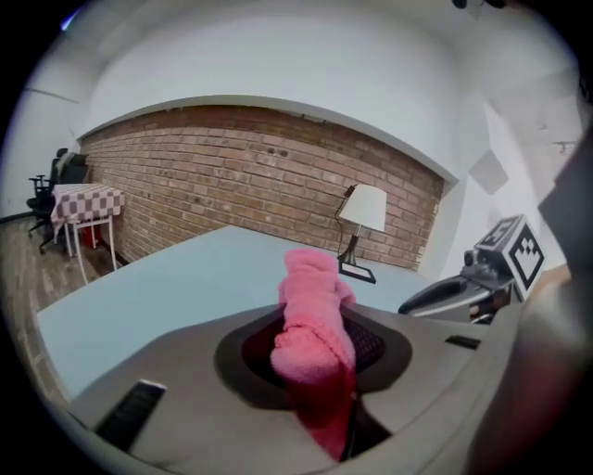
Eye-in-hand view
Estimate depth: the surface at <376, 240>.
It's 75.7 cm away.
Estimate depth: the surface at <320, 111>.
It's 52.6 cm away.
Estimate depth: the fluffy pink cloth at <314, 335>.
It's 6.1 cm away.
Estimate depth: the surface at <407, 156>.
It's 65.4 cm away.
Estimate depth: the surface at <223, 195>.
It's 69.3 cm away.
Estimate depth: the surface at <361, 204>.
It's 53.3 cm away.
